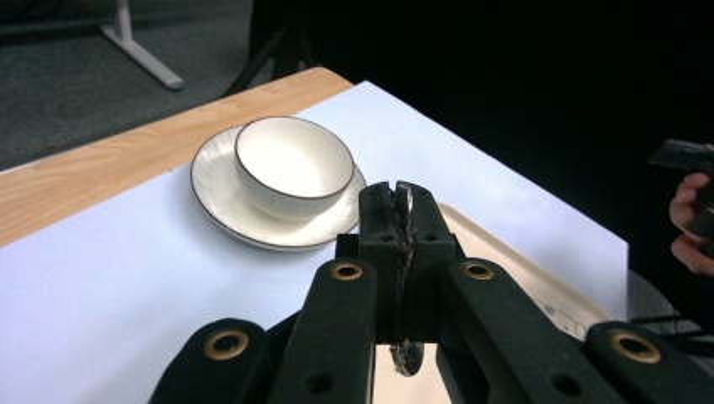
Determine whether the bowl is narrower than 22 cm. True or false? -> True
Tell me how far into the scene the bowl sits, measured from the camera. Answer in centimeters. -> 39.1 cm
